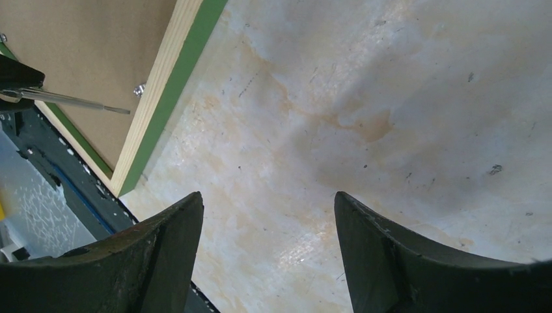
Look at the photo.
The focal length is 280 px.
In camera coordinates, point (x=262, y=155) has a depth of 195 mm.
In this image, the depth of point (x=345, y=51) is roughly 140 mm.
From where the picture was taken, point (x=25, y=16) is about 261 mm away.
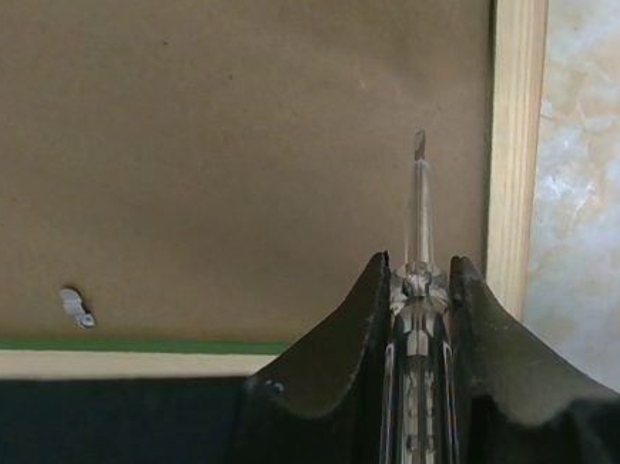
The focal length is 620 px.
In camera coordinates, point (x=0, y=301) has a depth of 298 mm.
In this image, the depth of point (x=318, y=289) is roughly 256 mm.
From where the picture was taken, point (x=200, y=175) is about 239 mm away.
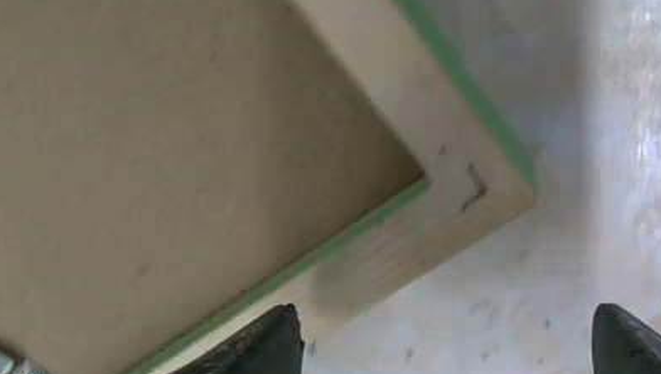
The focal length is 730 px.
In camera coordinates, point (x=71, y=169) has a depth of 179 mm.
In this image, the depth of point (x=100, y=181) is roughly 180 mm.
From where the picture was taken, point (x=565, y=160) is about 156 mm away.
